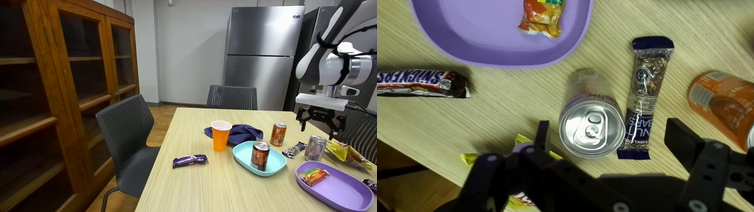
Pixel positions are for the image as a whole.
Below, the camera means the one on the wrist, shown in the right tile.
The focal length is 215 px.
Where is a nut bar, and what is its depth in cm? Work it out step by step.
Position in the image: (645, 97)
Endpoints: (637, 160), (654, 35)
Span in pixels = √((654 − 637)² + (160 − 35)²) = 126 px
Real span ≈ 15.8 cm
Depth = focal length × real span ÷ span in pixels = 215 × 15.8 ÷ 126 = 27.0 cm
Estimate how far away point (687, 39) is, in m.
0.246
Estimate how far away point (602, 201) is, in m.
0.070
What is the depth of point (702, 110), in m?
0.236
